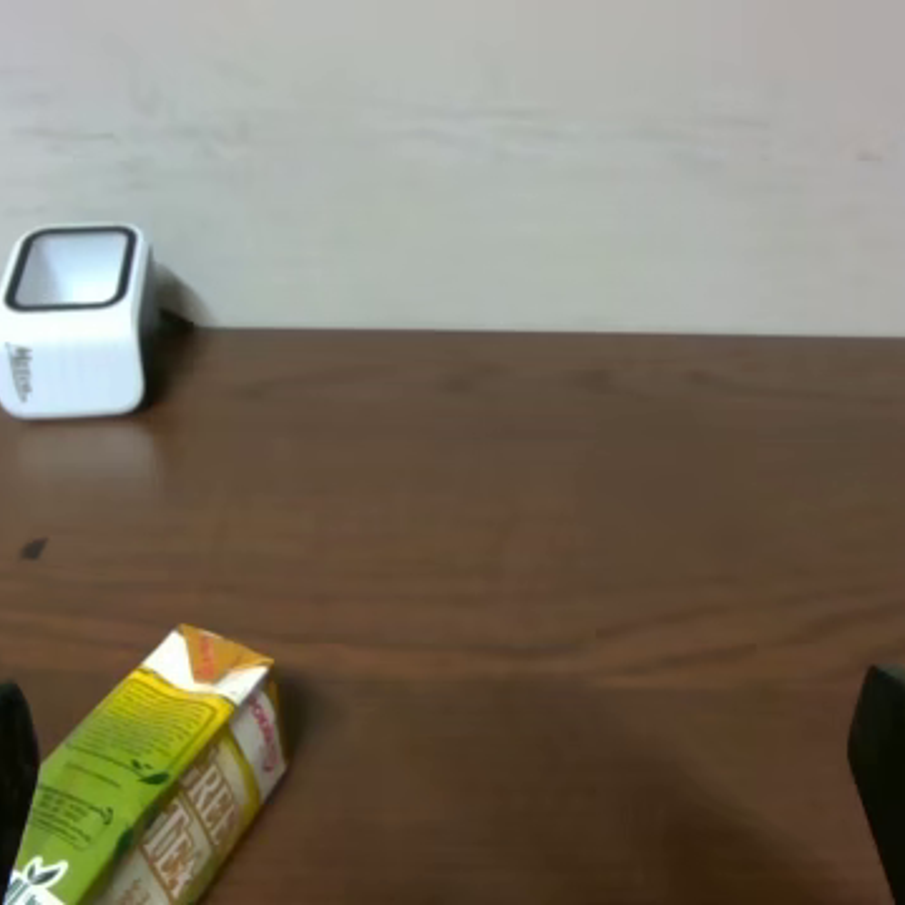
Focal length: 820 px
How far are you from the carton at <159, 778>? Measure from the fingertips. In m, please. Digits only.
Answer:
0.145
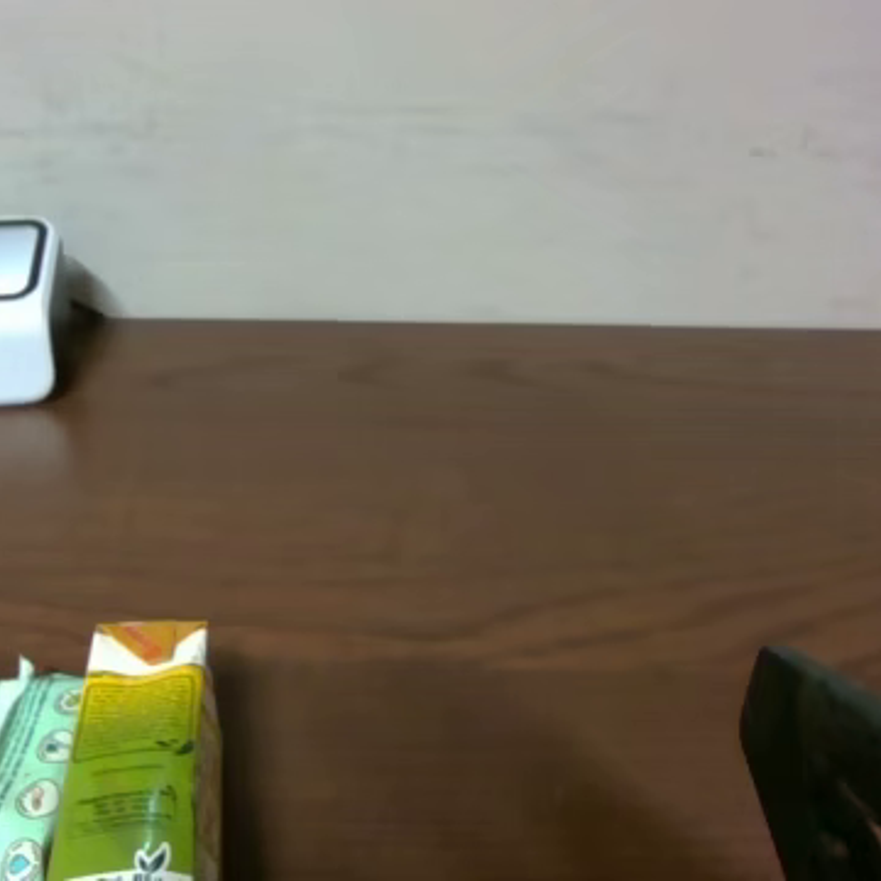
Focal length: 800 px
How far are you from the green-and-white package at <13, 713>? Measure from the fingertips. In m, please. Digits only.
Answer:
0.200
